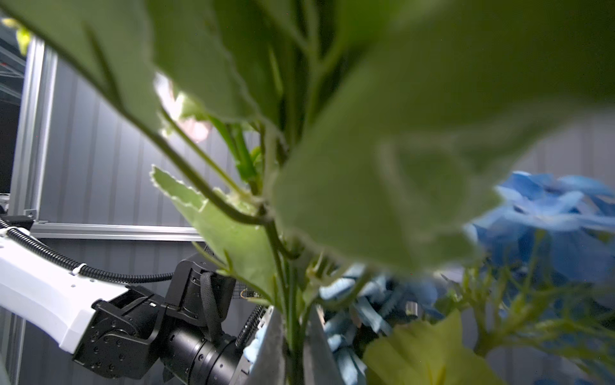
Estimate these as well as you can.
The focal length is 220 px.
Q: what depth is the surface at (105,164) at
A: About 0.560 meters from the camera.
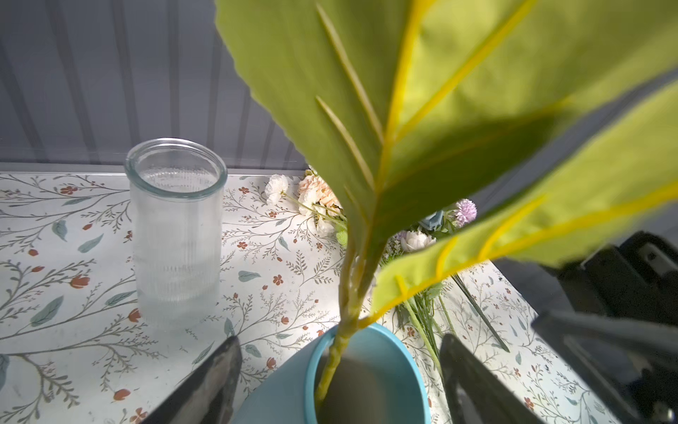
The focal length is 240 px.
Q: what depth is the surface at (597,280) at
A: About 0.193 meters from the camera.
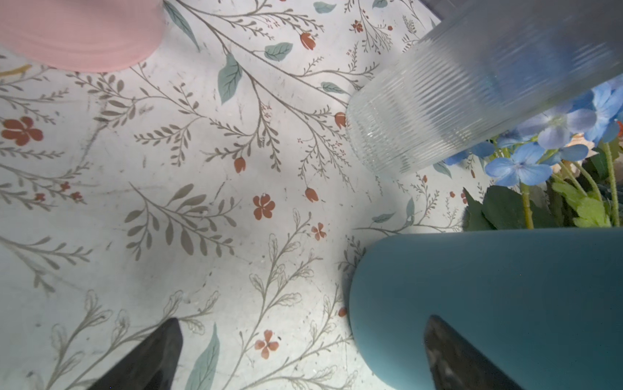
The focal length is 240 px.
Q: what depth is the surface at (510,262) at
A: About 0.110 meters from the camera.
